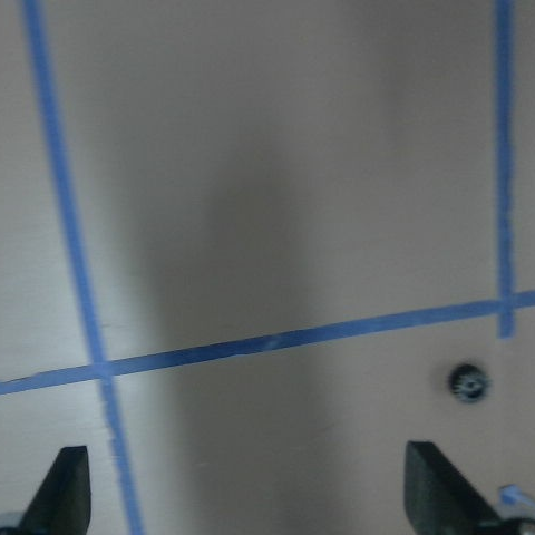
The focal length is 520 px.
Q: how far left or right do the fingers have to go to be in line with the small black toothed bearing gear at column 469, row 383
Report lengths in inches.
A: 6 to the right
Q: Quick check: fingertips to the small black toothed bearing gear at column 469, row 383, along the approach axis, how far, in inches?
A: 6
